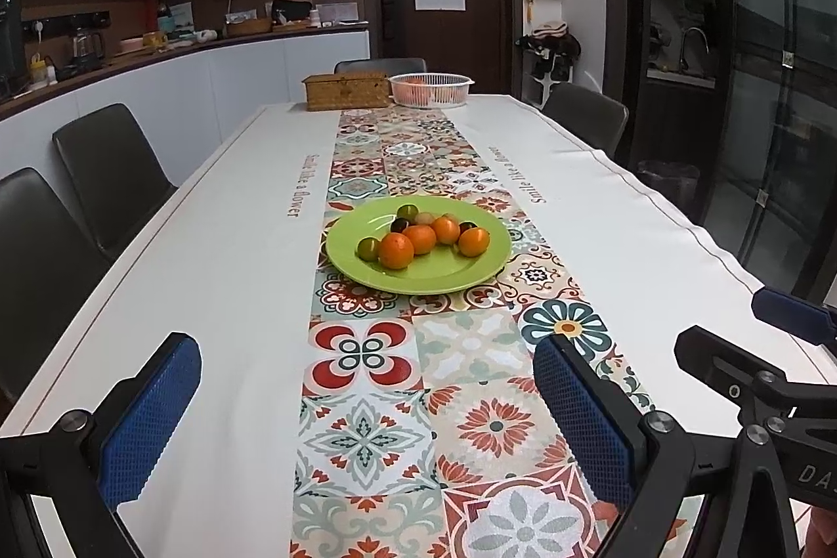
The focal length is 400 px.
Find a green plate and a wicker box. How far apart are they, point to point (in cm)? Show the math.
Green plate: pixel (442, 272), depth: about 44.2 cm
Wicker box: pixel (344, 90), depth: about 119.4 cm
Gap across the image: about 48.3 cm
Depth gap = 119.4 - 44.2 = 75.2 cm
Total distance = sqrt(gap across the image^2 + depth gap^2) = sqrt(48.3^2 + 75.2^2) = 89.4 cm
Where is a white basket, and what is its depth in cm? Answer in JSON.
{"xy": [428, 90], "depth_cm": 114.8}
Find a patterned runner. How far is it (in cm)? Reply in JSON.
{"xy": [446, 505], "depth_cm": 21.3}
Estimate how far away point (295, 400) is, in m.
0.304
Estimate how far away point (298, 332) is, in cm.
37.6
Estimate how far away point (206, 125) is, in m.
1.979
